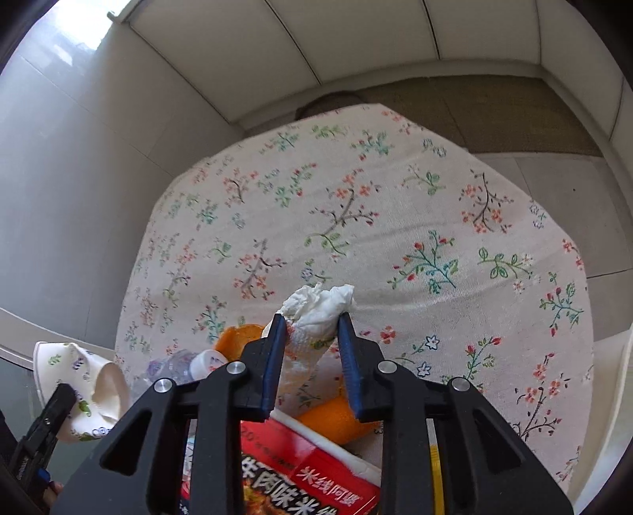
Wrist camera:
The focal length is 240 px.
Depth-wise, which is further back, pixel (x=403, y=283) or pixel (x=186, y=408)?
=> pixel (x=403, y=283)
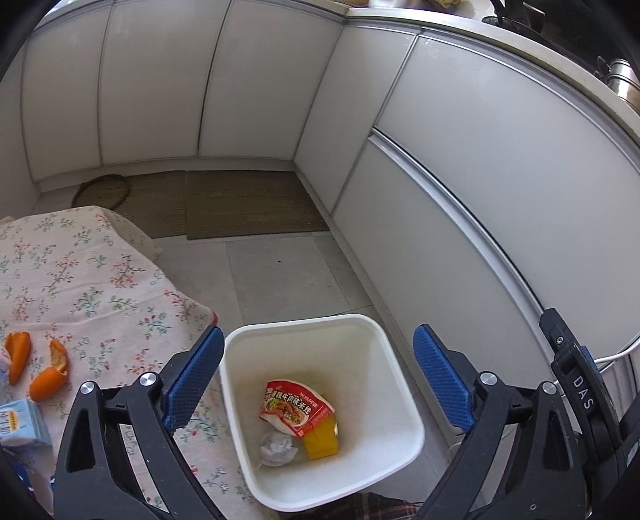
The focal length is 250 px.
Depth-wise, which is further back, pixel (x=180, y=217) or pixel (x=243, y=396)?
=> pixel (x=180, y=217)
